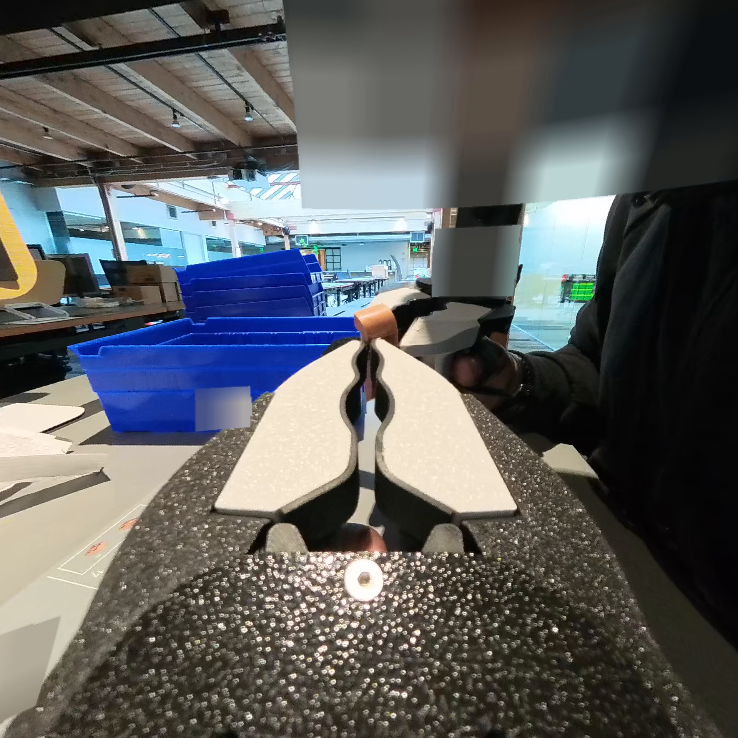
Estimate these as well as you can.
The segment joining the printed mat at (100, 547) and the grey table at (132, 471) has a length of 9.5 centimeters.
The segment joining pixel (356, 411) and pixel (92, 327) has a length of 231.2 centimeters.
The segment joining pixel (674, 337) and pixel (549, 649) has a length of 23.9 centimeters.
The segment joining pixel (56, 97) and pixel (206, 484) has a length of 690.0 centimeters.
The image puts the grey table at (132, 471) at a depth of 28.0 centimeters.
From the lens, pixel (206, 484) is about 6.8 centimeters away.
